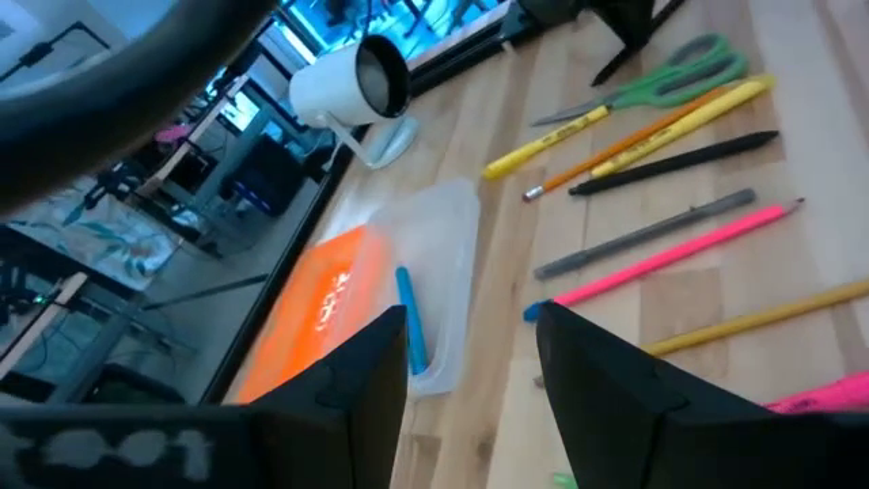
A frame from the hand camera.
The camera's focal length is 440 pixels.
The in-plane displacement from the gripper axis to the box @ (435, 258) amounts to 1 centimeter to the left and 10 centimeters down.
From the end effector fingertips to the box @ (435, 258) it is 33 centimeters.
